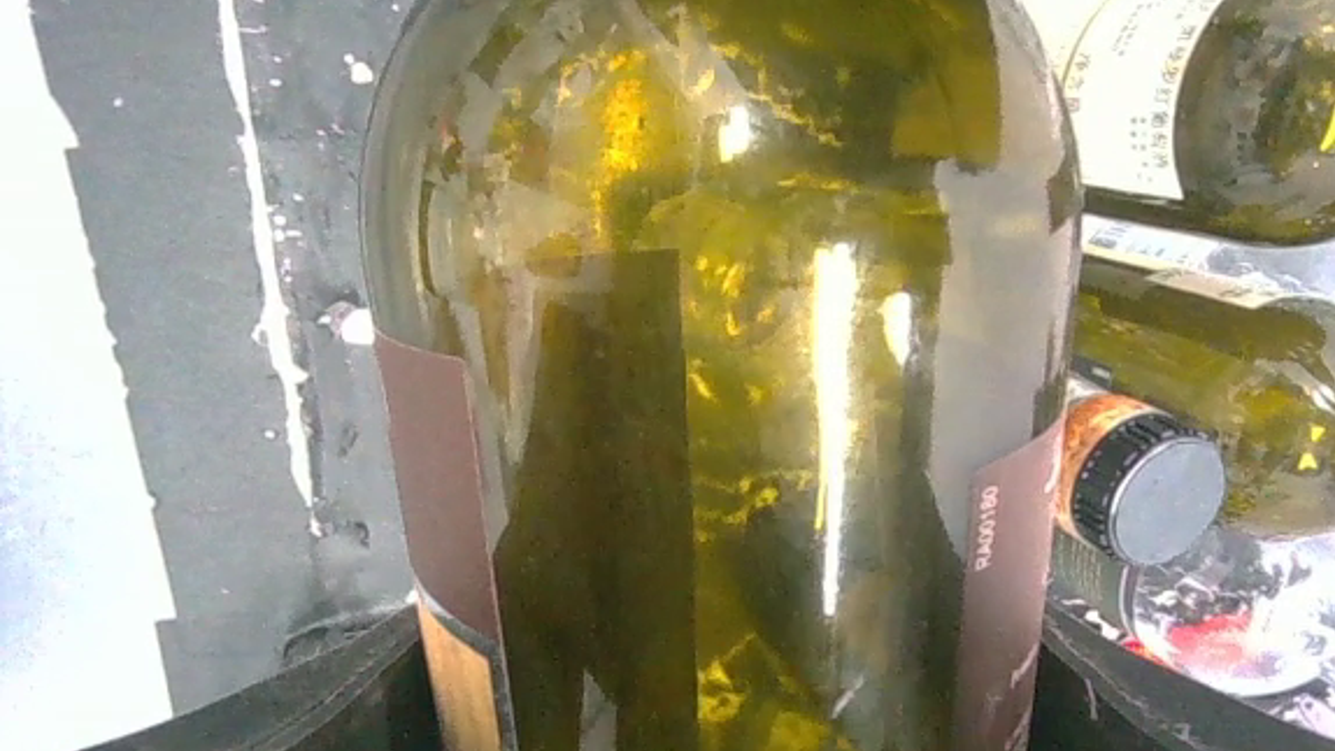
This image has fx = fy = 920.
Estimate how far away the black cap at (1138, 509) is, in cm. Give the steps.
Actual size: about 2.6 cm
Edges: (1113, 553), (1185, 428)
Apparent size = sqrt((1185 - 1113)^2 + (553 - 428)^2) = 144 px
Distance from the camera = focal length * actual size / apparent size = 920 * 2.6 / 144 = 16.6 cm
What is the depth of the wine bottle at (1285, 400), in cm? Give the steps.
Actual size: about 7.0 cm
Edges: (1254, 534), (1309, 299)
Apparent size = sqrt((1309 - 1254)^2 + (534 - 299)^2) = 241 px
Distance from the camera = focal length * actual size / apparent size = 920 * 7.0 / 241 = 26.7 cm
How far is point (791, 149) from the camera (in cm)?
6.6
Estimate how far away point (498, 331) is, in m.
0.071
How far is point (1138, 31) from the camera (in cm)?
24.2
